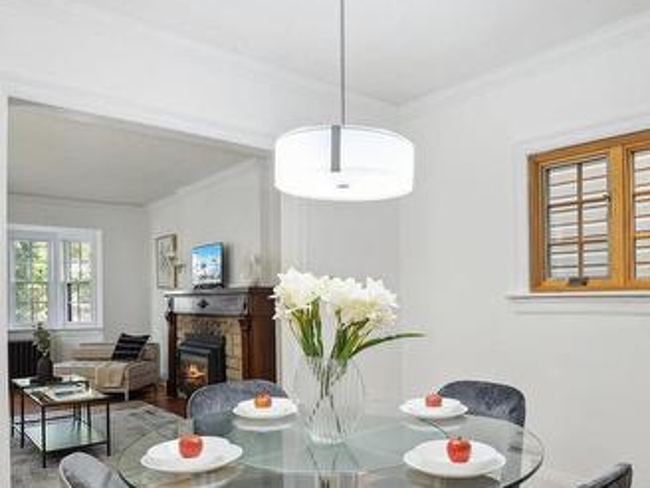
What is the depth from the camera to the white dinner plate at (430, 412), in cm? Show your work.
Opposite edges: (398, 407), (467, 410)
Physical size across the view ≈ 25.8 cm
Size in pixels = √((467 − 398)² + (410 − 407)²) = 69 px
Focal length ≈ 560 px
Depth = focal length × physical size ÷ size in pixels = 560 × 25.8 ÷ 69 = 209.4 cm
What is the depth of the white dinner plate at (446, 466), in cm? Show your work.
Opposite edges: (402, 458), (506, 459)
Physical size across the view ≈ 27.2 cm
Size in pixels = √((506 − 402)² + (459 − 458)²) = 104 px
Depth = focal length × physical size ÷ size in pixels = 560 × 27.2 ÷ 104 = 146.5 cm
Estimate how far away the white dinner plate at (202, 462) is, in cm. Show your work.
Opposite edges: (139, 460), (242, 450)
Physical size across the view ≈ 28.0 cm
Size in pixels = √((242 − 139)² + (460 − 450)²) = 103 px
Depth = focal length × physical size ÷ size in pixels = 560 × 28.0 ÷ 103 = 152.2 cm
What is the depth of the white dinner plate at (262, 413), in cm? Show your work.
Opposite edges: (233, 409), (298, 409)
Physical size across the view ≈ 24.2 cm
Size in pixels = 298 − 233 = 65 px
Depth = focal length × physical size ÷ size in pixels = 560 × 24.2 ÷ 65 = 208.5 cm
